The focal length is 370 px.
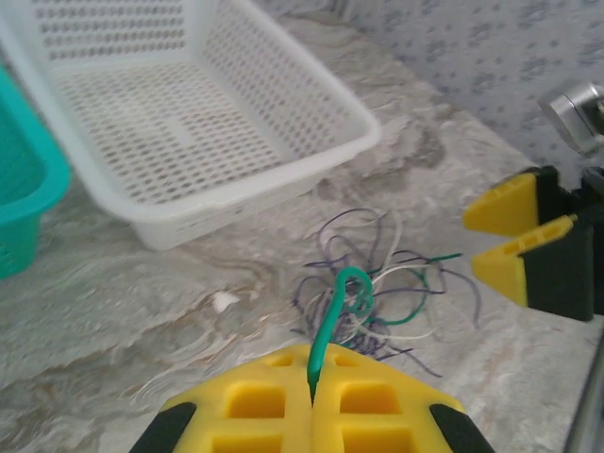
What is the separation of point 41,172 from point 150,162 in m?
0.15

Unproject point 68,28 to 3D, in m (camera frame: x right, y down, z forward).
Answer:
(-0.264, -0.220, 0.405)

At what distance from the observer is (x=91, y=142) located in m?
0.37

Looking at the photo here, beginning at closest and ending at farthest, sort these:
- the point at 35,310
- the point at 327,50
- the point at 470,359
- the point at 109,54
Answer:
the point at 35,310
the point at 470,359
the point at 109,54
the point at 327,50

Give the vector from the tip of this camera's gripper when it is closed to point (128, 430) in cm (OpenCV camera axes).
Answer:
(-11.9, 9.9, 14.9)

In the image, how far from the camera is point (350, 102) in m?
0.37

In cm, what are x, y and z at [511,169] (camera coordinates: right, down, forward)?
(33.1, -9.4, 59.6)

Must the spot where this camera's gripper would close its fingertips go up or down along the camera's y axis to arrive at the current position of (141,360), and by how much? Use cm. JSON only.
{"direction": "down", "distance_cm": 6.3}

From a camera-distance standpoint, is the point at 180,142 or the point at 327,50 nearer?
the point at 180,142

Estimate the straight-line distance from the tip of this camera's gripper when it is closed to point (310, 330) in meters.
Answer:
0.24

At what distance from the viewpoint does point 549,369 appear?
373mm

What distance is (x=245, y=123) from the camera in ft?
1.50

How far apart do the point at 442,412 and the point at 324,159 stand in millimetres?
258

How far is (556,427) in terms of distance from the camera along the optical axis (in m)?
0.34

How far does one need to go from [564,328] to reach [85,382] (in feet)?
1.55

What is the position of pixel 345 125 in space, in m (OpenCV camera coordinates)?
(0.040, -0.104, 0.379)

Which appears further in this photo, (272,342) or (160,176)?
(160,176)

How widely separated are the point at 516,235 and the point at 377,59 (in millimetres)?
508

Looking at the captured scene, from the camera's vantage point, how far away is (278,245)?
370mm

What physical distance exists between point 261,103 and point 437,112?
339 mm

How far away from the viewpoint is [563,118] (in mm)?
216

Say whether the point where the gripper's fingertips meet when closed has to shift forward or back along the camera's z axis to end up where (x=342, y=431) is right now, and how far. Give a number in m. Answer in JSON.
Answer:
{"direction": "back", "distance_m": 0.036}

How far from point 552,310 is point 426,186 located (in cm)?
30.2

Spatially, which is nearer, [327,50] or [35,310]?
[35,310]

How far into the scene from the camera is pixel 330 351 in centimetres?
8.5

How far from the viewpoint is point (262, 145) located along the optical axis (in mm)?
442

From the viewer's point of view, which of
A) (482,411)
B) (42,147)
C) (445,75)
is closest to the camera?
(42,147)
